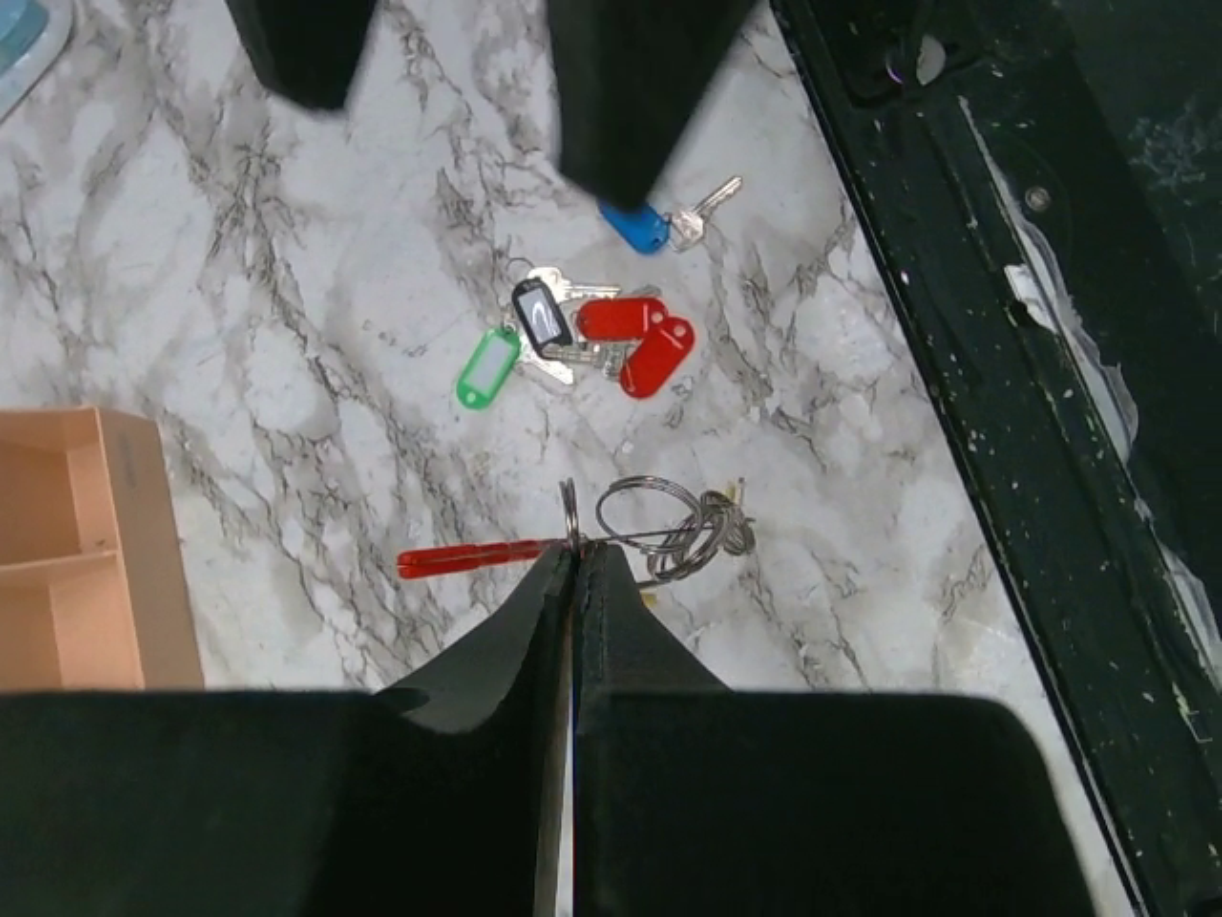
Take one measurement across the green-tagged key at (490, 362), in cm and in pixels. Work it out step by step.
Physical size ≈ 4.8 cm
Edge pixels: (465, 406), (510, 331)
Size in the image = √((510 − 465)² + (406 − 331)²) = 87 px
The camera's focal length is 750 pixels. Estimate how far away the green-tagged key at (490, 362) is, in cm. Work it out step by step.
Distance = focal length × physical size ÷ size in the image = 750 × 4.8 ÷ 87 = 41.4 cm
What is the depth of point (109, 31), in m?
0.49
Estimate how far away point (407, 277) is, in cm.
42.5
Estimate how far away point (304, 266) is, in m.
0.44
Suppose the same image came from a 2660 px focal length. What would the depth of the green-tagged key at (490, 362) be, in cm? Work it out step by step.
Distance = focal length × physical size ÷ size in the image = 2660 × 4.8 ÷ 87 = 146.8 cm
